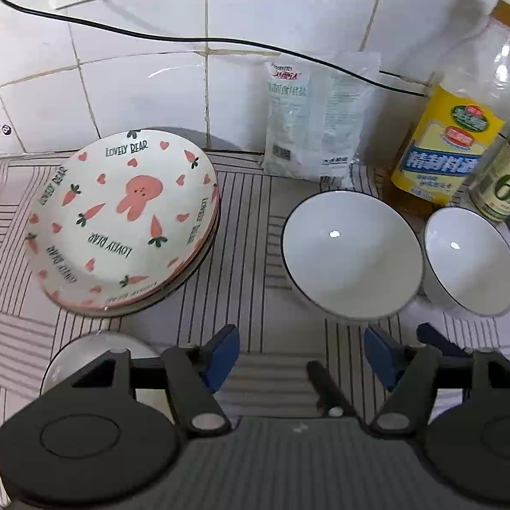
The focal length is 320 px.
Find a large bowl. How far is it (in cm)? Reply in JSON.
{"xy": [352, 256], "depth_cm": 29.0}
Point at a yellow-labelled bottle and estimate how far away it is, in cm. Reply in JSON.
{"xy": [474, 96], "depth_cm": 21.4}
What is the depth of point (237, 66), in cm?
26.8
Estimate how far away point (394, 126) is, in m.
0.333
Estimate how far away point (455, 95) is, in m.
0.219
